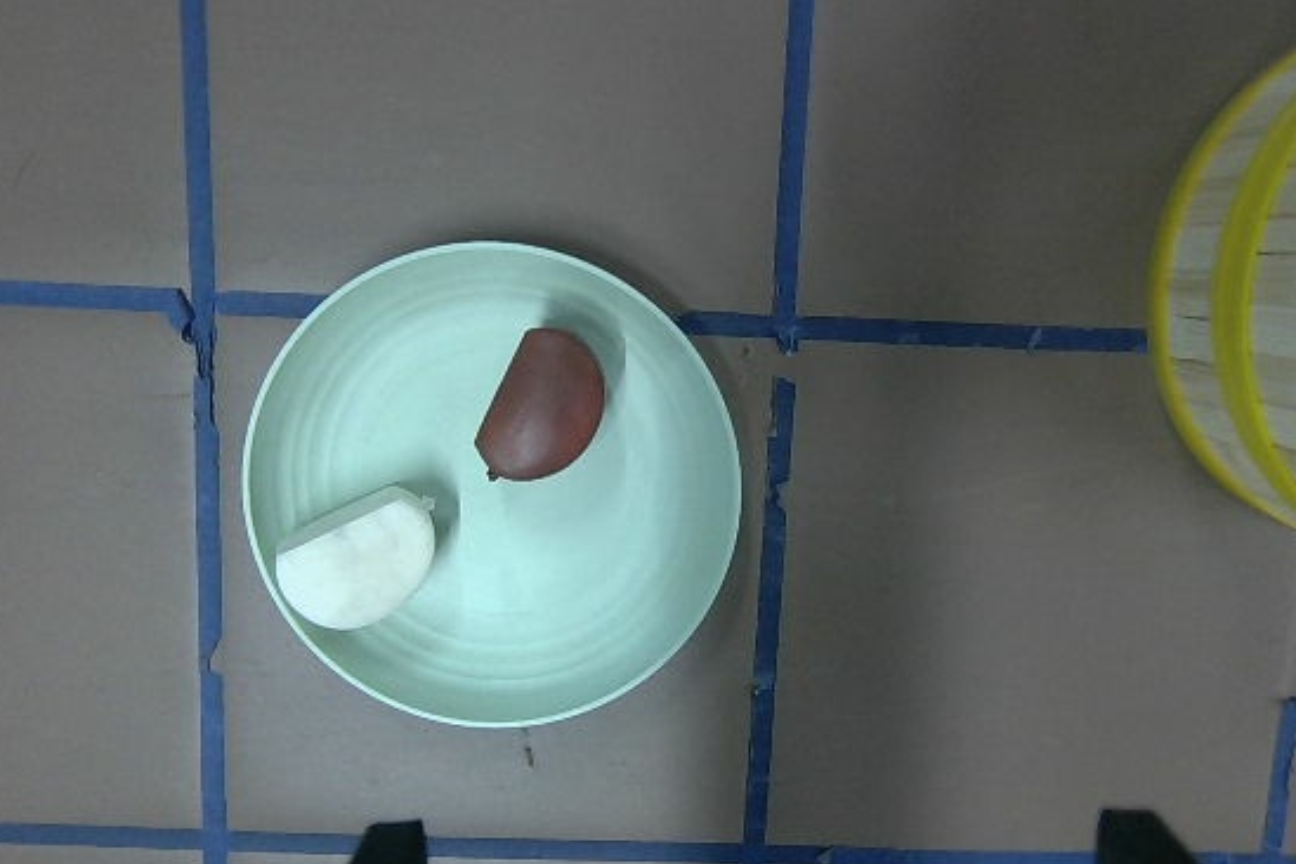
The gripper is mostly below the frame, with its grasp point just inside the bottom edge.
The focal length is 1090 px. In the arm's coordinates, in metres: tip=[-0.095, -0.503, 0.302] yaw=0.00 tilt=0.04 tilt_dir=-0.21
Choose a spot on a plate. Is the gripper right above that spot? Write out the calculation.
Plate: pixel (619, 596)
Where the gripper would land: (674, 503)
Gap right in the image ≈ -0.024 m
Gap up in the image ≈ -0.041 m
Image right, in the arm's axes = (cos(yaw), sin(yaw)) = (cos(0.00), sin(0.00)) = (1.000, 0.000)
Image up, in the arm's axes = (-sin(yaw), cos(yaw)) = (0.000, 1.000)
Move = gap right × image right + gap up × image up = -0.024 × (1.000, 0.000) + (-0.041) × (0.000, 1.000) = (-0.024, -0.041) m
New position = tip + move = (-0.095, -0.503) + (-0.024, -0.041) = (-0.119, -0.544) m
Length of the move = √((-0.024)² + (-0.041)²) = 0.048 m
Lined up (within 0.02 m)? 0.048 ≥ 0.02, so no
